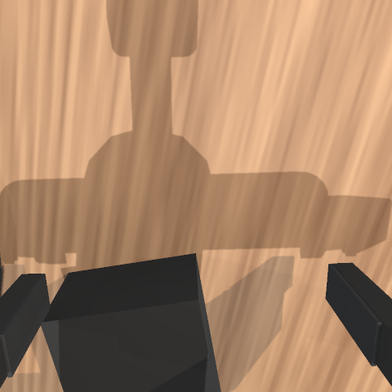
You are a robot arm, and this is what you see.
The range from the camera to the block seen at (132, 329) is 0.14m.
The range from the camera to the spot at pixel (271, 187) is 0.16m.
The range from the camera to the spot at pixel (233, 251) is 0.17m.
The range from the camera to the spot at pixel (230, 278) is 0.17m.
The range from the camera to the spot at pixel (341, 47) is 0.14m.
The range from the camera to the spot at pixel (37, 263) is 0.17m.
